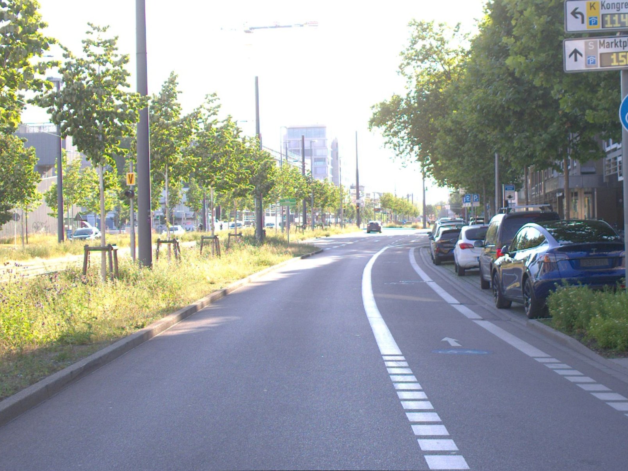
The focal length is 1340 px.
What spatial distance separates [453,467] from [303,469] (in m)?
0.93

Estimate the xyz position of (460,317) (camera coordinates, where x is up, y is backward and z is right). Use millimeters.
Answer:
(-1409, -23324, 2551)

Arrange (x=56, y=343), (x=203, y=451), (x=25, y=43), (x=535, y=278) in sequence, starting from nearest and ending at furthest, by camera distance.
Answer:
(x=203, y=451) → (x=56, y=343) → (x=25, y=43) → (x=535, y=278)

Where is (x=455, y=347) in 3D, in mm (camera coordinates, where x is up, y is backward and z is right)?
(-1406, -17048, 1794)

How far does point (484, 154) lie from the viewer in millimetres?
57929

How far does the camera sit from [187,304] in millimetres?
23278

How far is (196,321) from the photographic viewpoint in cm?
2100

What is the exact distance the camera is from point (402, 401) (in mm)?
11479

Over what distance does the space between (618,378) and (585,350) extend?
10.9 ft

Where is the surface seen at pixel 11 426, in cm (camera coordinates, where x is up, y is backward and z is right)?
(-138, -979, -220)

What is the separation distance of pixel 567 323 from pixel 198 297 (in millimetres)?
8632

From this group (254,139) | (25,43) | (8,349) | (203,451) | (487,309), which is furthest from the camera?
(254,139)

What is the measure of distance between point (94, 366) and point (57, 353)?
1665 mm

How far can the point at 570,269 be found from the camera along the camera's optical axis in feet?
71.5

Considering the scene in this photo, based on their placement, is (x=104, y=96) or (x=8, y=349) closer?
(x=8, y=349)

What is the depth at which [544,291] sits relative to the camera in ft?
73.2

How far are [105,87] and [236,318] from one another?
686 cm

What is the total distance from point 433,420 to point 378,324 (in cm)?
1081

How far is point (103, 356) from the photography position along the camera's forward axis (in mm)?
14015

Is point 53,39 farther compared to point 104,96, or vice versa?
point 104,96

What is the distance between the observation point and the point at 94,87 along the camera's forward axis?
1042 inches

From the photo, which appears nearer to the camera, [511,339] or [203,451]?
[203,451]

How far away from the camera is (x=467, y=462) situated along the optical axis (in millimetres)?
8490
